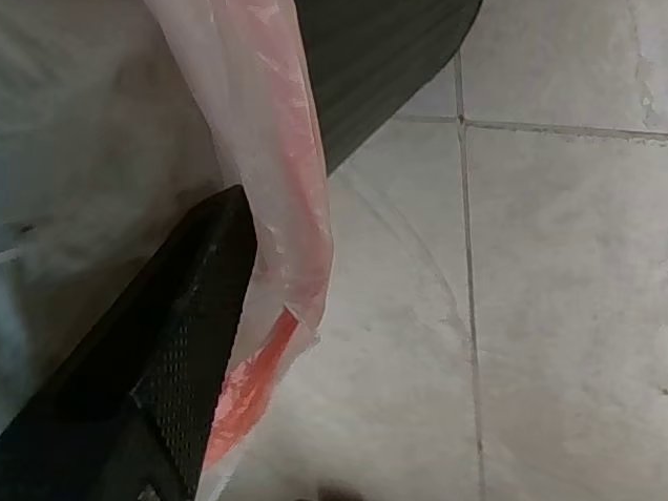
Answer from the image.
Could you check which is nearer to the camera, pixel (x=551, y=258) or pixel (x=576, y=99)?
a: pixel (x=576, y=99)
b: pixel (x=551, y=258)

a

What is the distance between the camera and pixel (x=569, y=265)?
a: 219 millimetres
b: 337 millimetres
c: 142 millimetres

b

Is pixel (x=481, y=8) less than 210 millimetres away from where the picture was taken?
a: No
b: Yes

a

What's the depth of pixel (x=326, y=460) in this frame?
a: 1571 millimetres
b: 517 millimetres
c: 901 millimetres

b

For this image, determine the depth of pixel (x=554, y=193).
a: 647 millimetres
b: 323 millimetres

b

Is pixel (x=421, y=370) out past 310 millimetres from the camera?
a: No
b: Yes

b

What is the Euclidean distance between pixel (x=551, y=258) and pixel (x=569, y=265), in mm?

10 millimetres

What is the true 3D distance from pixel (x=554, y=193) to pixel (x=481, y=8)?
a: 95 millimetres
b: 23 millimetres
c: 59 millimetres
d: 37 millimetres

a

